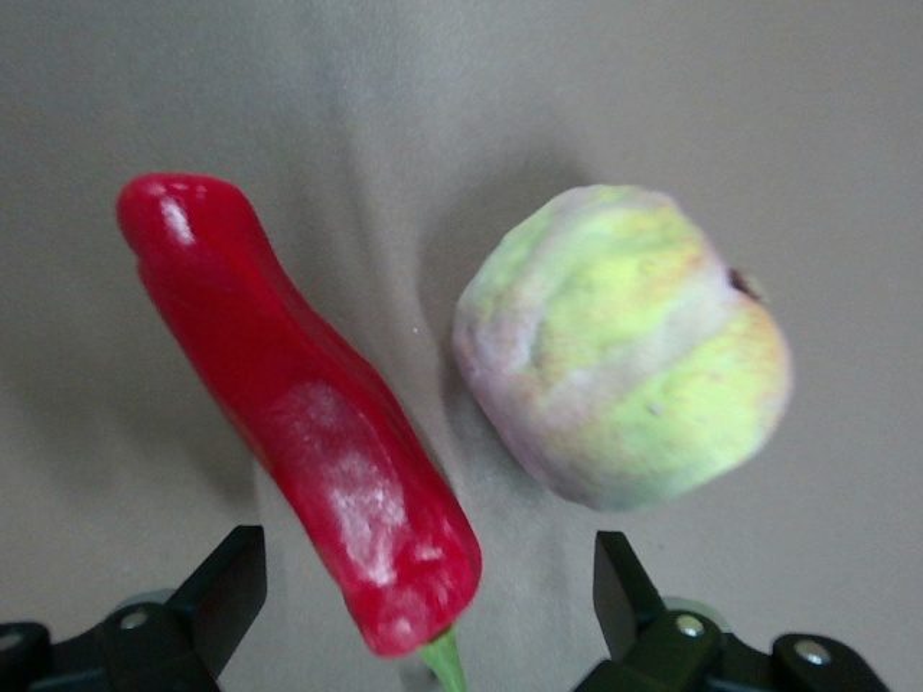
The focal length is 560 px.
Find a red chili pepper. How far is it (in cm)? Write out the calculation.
Pixel: (309, 404)
Opposite edges: (164, 175), (448, 628)
Span in the image = sqrt((448 - 164)**2 + (628 - 175)**2) = 535 px
True span ~ 11.6 cm
Distance from the camera = focal length * true span / span in the image = 560 * 11.6 / 535 = 12.1 cm
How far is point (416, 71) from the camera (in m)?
0.15
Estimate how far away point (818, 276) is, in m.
0.18
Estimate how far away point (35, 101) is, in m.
0.14
